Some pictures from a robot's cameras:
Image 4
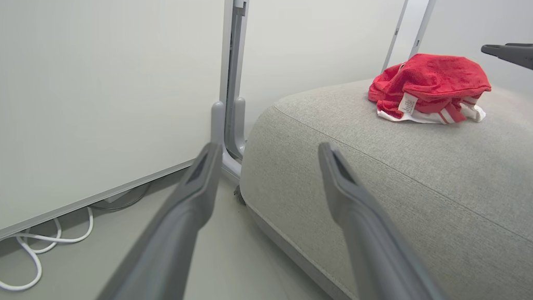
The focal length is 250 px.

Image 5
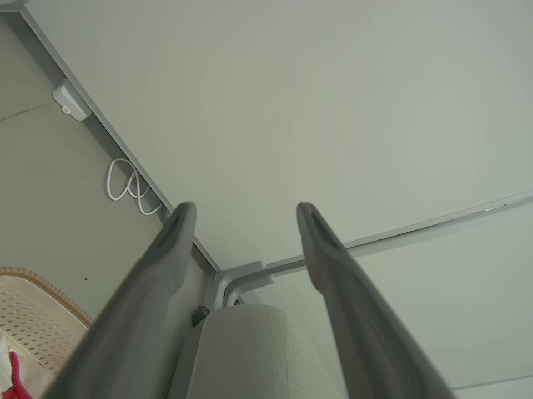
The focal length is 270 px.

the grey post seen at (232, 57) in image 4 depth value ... 0.67 m
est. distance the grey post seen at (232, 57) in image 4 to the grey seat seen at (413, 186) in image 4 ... 0.55 m
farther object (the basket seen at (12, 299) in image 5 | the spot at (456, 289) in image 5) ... The spot at (456, 289) in image 5
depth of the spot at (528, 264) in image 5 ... 0.89 m
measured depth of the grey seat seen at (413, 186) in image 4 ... 0.31 m
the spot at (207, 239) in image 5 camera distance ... 0.90 m
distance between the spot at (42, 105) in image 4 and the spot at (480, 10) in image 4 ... 1.56 m
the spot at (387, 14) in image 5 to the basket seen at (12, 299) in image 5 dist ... 0.81 m
